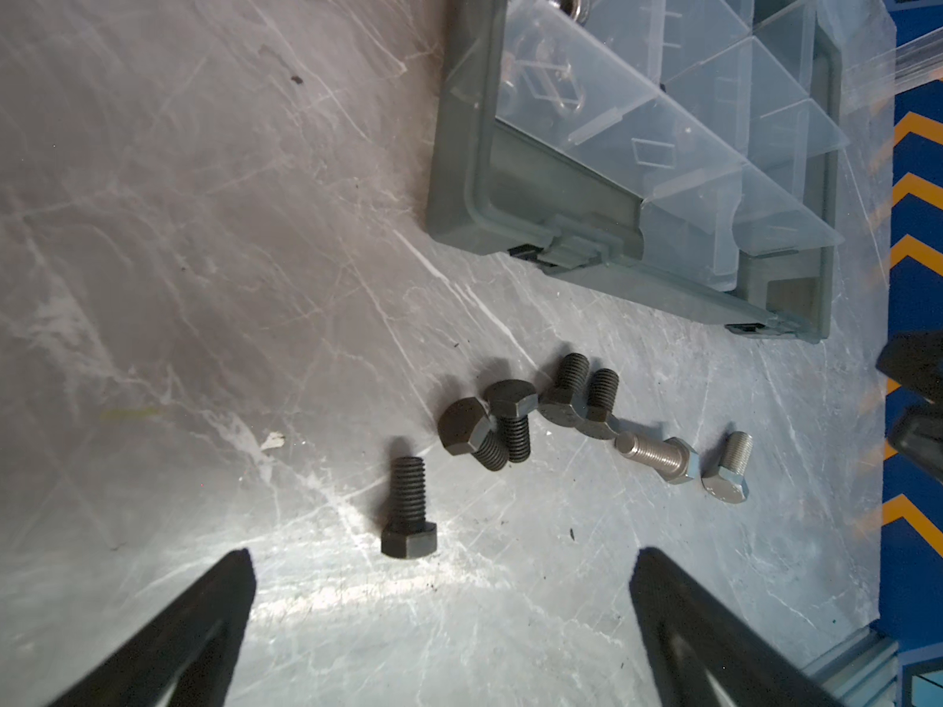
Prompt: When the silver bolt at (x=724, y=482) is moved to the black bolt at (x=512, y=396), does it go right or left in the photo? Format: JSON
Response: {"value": "left"}

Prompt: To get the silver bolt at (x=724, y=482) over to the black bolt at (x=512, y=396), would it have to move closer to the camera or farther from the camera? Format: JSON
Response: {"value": "closer"}

